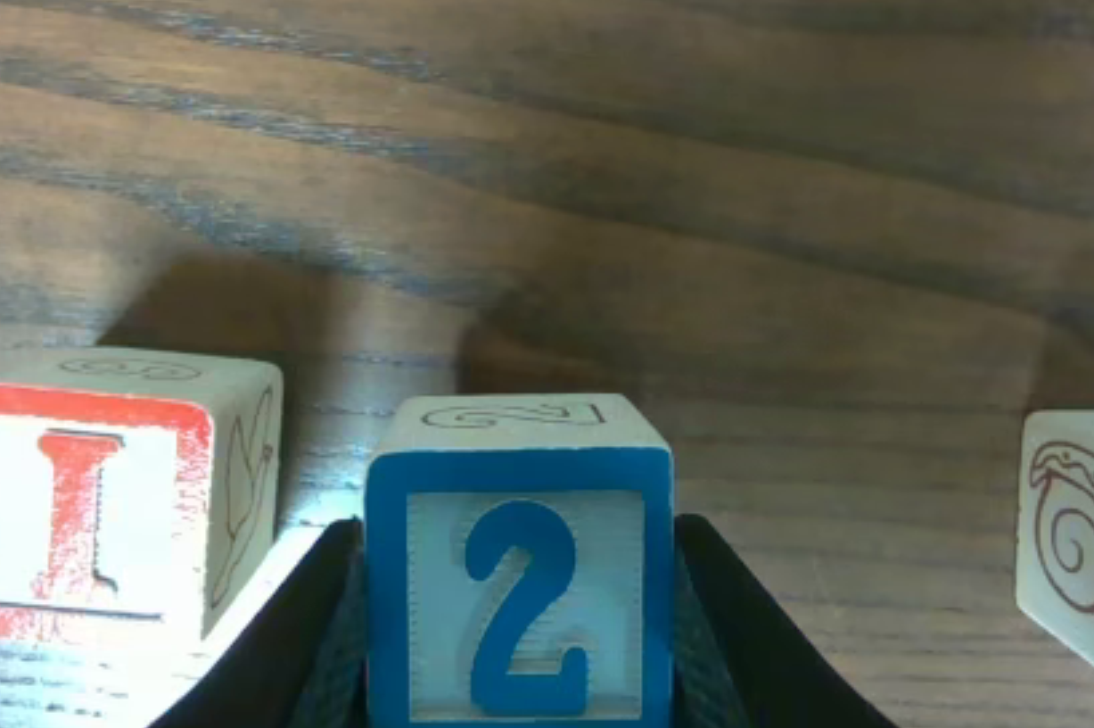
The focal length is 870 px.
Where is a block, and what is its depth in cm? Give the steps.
Position in the image: (517, 480)
Edge pixels: (367, 571), (672, 571)
Apparent size = 672 - 367 = 305 px
True size ~ 2.8 cm
Distance = focal length * true size / apparent size = 870 * 2.8 / 305 = 8.0 cm
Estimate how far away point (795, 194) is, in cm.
12.5
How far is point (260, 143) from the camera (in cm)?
12.6
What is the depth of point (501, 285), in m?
0.126
